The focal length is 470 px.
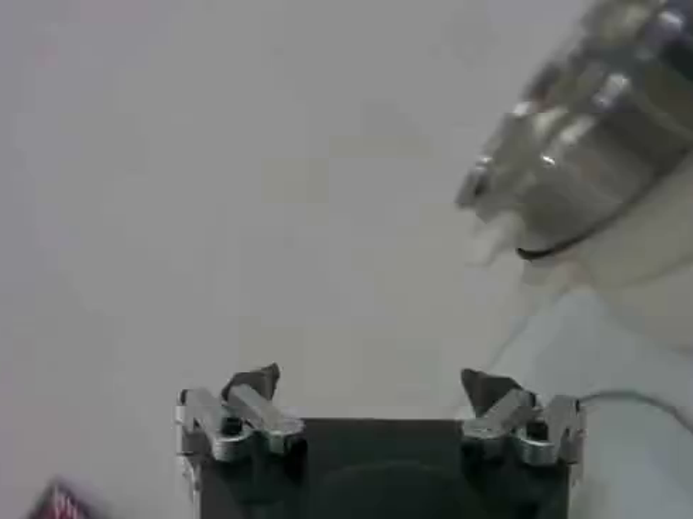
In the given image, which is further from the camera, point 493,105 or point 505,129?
point 493,105

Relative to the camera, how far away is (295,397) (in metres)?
0.726

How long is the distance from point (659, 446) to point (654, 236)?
17.4 cm

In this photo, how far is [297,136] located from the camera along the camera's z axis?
68.8 centimetres

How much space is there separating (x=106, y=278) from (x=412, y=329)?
19.07 inches

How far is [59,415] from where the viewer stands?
2.472ft

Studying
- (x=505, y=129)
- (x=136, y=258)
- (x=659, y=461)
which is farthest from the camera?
(x=136, y=258)

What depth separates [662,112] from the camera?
9.84 inches

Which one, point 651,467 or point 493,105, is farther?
point 493,105

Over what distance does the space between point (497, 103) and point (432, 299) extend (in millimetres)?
298

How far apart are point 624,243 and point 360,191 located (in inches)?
16.90

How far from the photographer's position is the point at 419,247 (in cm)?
69.3

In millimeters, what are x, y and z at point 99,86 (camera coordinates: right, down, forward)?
(-367, -257, 690)

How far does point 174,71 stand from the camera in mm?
684

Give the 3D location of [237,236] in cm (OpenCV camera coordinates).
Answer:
(-16.5, -3.5, 71.0)

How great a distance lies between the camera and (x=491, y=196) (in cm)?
33.1

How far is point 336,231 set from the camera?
0.699 m

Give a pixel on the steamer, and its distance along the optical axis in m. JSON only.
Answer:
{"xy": [648, 99], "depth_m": 0.249}
